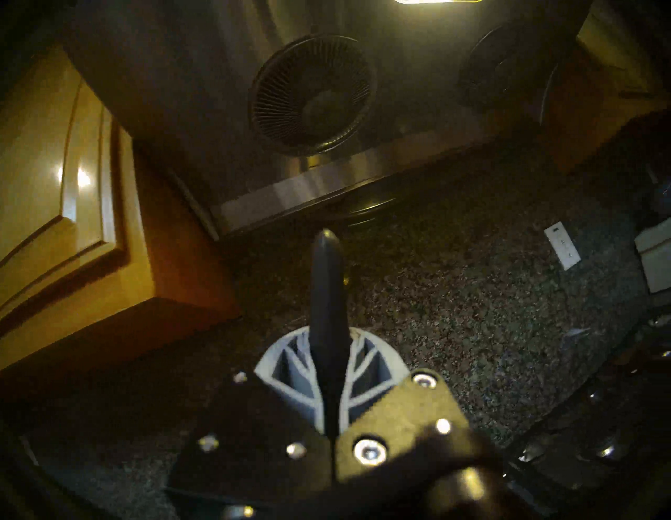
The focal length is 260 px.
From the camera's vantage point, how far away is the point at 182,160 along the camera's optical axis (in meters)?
0.365

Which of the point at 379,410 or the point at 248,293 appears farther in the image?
the point at 248,293

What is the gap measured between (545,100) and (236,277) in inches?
35.71

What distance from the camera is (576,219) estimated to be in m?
0.576

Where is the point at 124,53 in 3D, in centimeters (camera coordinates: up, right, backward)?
(20.9, -21.1, -19.5)

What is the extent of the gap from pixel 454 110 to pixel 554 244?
0.405 meters

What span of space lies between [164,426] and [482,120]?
98.0 centimetres

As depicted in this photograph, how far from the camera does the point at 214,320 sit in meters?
0.447

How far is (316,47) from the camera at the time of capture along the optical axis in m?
0.289

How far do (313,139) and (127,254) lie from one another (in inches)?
13.06

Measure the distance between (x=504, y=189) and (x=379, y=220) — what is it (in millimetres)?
340

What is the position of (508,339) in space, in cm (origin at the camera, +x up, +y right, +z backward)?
(-17.3, 37.5, -49.7)

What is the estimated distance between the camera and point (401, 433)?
57 mm

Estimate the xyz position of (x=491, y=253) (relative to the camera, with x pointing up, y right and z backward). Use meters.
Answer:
(0.010, 0.363, -0.549)

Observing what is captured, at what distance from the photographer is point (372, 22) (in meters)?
0.282

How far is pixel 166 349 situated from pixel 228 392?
54.0cm

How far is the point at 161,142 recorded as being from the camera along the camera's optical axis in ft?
1.055

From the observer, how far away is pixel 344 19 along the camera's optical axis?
26.8cm

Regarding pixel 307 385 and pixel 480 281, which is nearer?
pixel 307 385

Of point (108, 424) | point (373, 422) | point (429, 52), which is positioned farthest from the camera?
point (108, 424)

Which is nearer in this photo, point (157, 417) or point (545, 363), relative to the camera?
point (157, 417)

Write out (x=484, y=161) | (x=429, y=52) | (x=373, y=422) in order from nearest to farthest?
(x=373, y=422)
(x=429, y=52)
(x=484, y=161)

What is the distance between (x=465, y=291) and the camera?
526 millimetres
